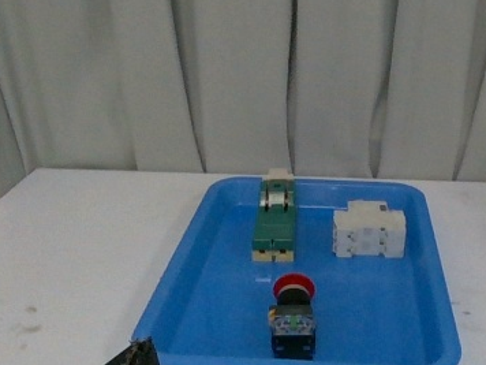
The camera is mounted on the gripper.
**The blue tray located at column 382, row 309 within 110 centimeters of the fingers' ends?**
Yes.

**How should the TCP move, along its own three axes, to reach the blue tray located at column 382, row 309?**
Right by 5.2 centimeters, then down by 25.7 centimeters, then forward by 33.9 centimeters.

